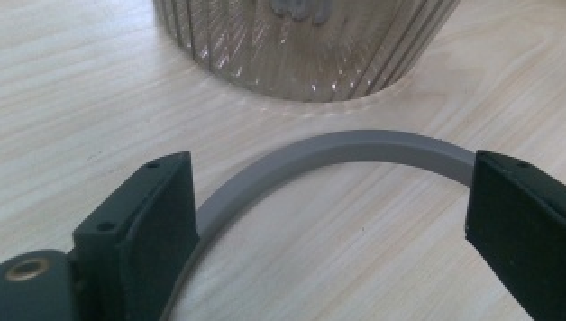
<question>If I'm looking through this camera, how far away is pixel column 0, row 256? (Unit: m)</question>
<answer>0.146 meters</answer>
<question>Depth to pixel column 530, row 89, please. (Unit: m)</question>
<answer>0.244 meters</answer>
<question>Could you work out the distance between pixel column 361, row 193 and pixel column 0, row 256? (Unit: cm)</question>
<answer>14.7 centimeters</answer>
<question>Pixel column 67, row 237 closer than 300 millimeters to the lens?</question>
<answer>yep</answer>
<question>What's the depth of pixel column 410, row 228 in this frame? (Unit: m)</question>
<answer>0.180 meters</answer>
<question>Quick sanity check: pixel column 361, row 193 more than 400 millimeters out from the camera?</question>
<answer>nope</answer>
